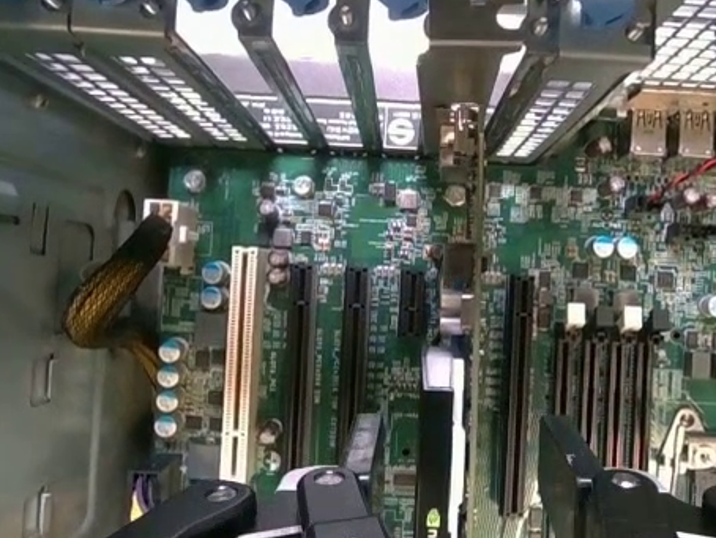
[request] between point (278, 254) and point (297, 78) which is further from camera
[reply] point (278, 254)
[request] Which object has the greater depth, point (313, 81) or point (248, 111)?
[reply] point (248, 111)
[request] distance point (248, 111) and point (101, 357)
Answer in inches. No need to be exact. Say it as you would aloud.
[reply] four inches
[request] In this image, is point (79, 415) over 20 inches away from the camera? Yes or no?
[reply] no
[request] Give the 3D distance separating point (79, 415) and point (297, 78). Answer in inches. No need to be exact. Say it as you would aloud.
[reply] five inches
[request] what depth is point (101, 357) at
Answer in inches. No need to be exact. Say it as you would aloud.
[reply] nine inches
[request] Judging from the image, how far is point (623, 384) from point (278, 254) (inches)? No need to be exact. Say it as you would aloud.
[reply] six inches
